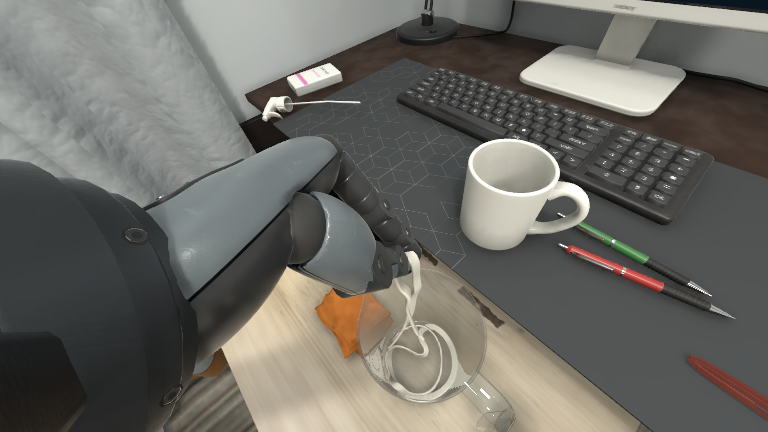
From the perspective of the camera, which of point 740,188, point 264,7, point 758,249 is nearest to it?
point 758,249

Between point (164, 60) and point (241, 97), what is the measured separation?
212mm

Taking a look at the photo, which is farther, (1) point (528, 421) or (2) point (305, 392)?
(2) point (305, 392)

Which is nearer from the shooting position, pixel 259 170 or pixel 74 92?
pixel 259 170

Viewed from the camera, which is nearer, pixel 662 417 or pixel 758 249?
pixel 662 417

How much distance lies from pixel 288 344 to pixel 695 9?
726 millimetres

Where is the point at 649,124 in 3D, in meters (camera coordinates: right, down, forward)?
(0.409, -0.141, 0.415)

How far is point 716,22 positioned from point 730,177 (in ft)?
0.68

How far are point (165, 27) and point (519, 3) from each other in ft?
2.43

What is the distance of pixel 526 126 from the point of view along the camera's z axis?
0.41 m

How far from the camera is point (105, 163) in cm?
45.2

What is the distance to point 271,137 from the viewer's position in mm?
721

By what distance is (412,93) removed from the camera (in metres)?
0.50

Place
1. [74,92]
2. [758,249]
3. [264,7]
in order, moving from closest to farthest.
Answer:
[758,249] → [74,92] → [264,7]

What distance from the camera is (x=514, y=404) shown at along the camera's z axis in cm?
32.3

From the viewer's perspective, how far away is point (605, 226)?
12.17 inches

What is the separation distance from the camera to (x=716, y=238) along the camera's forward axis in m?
0.29

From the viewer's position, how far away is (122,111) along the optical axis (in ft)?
1.58

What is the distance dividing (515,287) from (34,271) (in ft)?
1.01

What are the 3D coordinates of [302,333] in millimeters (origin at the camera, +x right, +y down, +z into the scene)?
(-121, 175, 401)

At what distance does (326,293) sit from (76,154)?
0.44 m

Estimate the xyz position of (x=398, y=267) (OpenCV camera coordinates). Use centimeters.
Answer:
(0.8, 2.8, 14.9)

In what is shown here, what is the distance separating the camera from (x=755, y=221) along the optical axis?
11.57 inches
